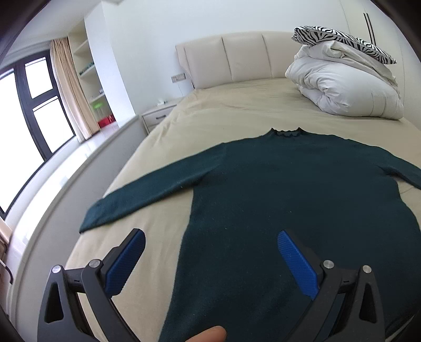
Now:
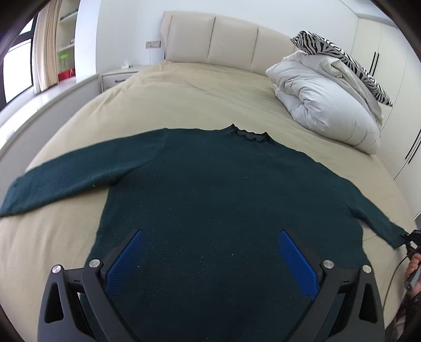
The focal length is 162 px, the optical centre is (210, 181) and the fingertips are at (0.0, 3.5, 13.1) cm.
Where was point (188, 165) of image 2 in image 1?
[247, 163]
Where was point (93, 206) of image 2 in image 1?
[182, 200]
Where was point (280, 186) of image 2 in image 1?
[318, 163]
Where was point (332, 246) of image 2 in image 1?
[371, 199]
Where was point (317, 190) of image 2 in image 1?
[350, 159]
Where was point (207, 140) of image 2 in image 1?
[256, 144]
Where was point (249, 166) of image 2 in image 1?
[291, 154]
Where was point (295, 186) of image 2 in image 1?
[330, 160]
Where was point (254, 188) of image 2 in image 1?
[298, 168]
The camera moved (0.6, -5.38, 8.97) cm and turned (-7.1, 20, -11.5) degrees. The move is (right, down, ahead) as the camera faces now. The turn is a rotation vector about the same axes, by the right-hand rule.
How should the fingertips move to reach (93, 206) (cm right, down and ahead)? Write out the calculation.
Same point in image 1: (182, 200)
Lens distortion: too large to triangulate
Depth ≈ 17.8 cm
Right of the camera ≈ -16.3 cm
Down from the camera ≈ 3.3 cm
Offset = (right, down, depth) − fingertips = (-16.3, 3.3, 17.8) − (0.0, 3.5, 13.1) = (-16.3, -0.2, 4.7) cm
Would the fingertips close on that exact spot? no
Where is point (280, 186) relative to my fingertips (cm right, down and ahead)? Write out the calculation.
Same point in image 1: (318, 163)
Lens distortion: too large to triangulate
Depth ≈ 26.7 cm
Right of the camera ≈ 12.3 cm
Down from the camera ≈ 0.8 cm
Offset = (right, down, depth) − fingertips = (12.3, 0.8, 26.7) − (0.0, 3.5, 13.1) = (12.3, -2.7, 13.6) cm
Would the fingertips close on that exact spot? no
